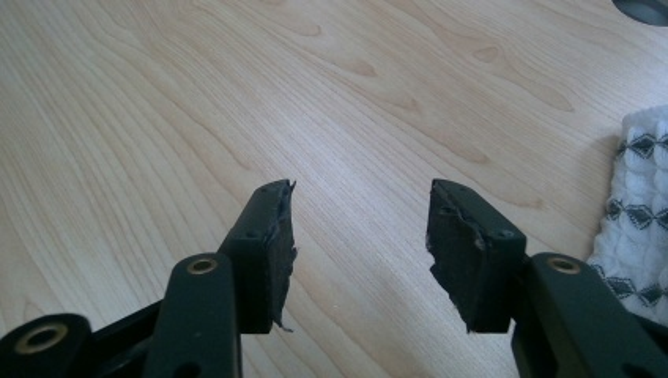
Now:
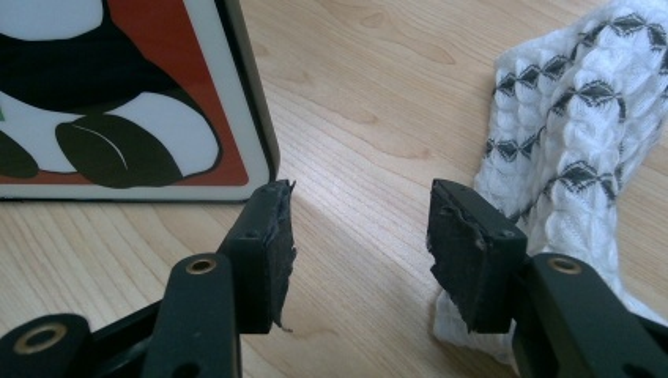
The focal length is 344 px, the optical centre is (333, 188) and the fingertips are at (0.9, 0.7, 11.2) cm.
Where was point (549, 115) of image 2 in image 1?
out of view
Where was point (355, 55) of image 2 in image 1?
[466, 89]
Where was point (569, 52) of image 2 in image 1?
out of view
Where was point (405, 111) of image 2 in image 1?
[518, 155]
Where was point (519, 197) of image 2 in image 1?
[653, 271]
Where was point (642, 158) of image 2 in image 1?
out of view
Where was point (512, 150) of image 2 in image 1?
[645, 217]
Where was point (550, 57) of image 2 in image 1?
out of view
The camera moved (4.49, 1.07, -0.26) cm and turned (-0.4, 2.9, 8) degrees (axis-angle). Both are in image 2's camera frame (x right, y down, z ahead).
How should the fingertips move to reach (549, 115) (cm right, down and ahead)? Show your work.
In image 1: out of view, so can't triangulate
Estimated depth ≈ 12.8 cm
Right of the camera = (x − centre x) × depth ÷ focal length = (549 − 333) × 12.8 ÷ 344 = 8.0 cm
Down from the camera = (y − centre y) × depth ÷ focal length = (115 − 188) × 12.8 ÷ 344 = -2.7 cm
Offset = (right, down, depth) − fingertips = (8.0, -2.7, 12.8) − (0.9, 0.7, 11.2) = (7.1, -3.4, 1.6) cm
Would the fingertips close on that exact spot? no
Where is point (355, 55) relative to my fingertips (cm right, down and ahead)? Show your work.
In image 1: (466, 89)
Lens distortion: small
Corrected for the turn = (466, 89) rotated by (0.4, -2.9, -8) degrees = (432, 72)
Parallax in x = 432 − 355 = 77 px
Pixels from centre = 432 − 333 = 99 px
Depth = (focal length × move right − pixels from centre × move ahead) ÷ parallax = (344 × 4.49 − 99 × (-0.26)) ÷ 77 = (1544.56 − (-25.74)) ÷ 77 = 1570.3 ÷ 77 = 20.4 cm
Right of the camera = (x − centre x) × depth ÷ focal length = (355 − 333) × 20.4 ÷ 344 = 1.3 cm
Down from the camera = (y − centre y) × depth ÷ focal length = (55 − 188) × 20.4 ÷ 344 = -7.9 cm
Offset = (right, down, depth) − fingertips = (1.3, -7.9, 20.4) − (0.9, 0.7, 11.2) = (0.4, -8.6, 9.2) cm
Would the fingertips close on that exact spot? no
